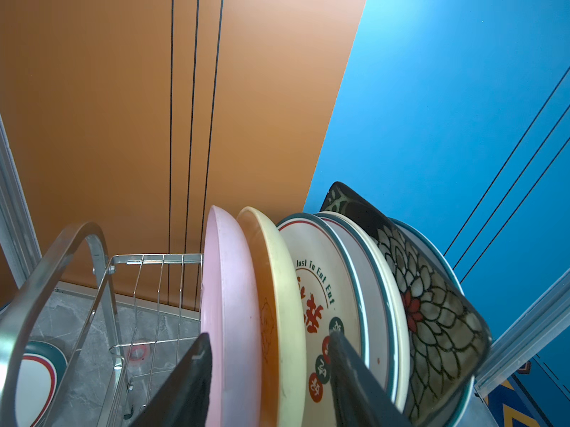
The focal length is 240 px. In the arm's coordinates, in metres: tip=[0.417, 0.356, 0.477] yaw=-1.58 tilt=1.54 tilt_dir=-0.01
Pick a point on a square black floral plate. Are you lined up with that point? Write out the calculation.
Square black floral plate: at (433, 314)
Going straight down, the gripper lands at: (249, 410)
Offset right in the picture ≈ 0.125 m
Offset up in the picture ≈ 0.056 m
Picture right, in the arm's axes = (cos(yaw), sin(yaw)) = (cos(-1.58), sin(-1.58)) = (-0.009, -1.000)
Picture up, in the arm's axes = (-sin(yaw), cos(yaw)) = (1.000, -0.009)
Move = offset right * picture right + offset up * picture up = 0.125 * (-0.009, -1.000) + 0.056 * (1.000, -0.009) = (0.055, -0.126) m
Goal = tip + move = (0.417, 0.356) + (0.055, -0.126) = (0.472, 0.230) m
Length of the move = sqrt(0.055^2 + (-0.126)^2) = 0.137 m
Lined up (within 0.02 m)? 0.137 >= 0.02, so no
